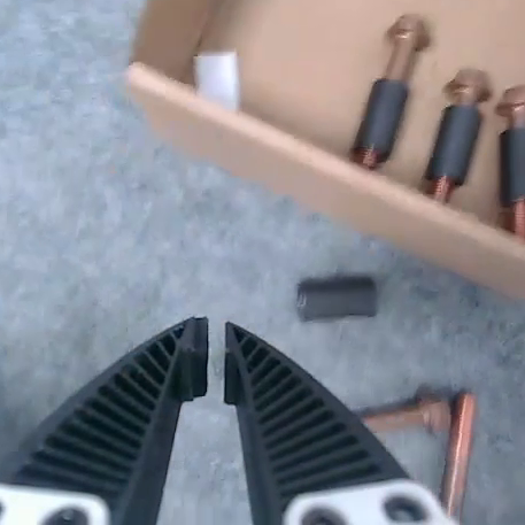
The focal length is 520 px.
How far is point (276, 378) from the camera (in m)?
0.109
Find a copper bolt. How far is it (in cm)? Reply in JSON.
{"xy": [408, 36], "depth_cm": 23.8}
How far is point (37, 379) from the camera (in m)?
0.233
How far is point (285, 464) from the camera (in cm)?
8.5
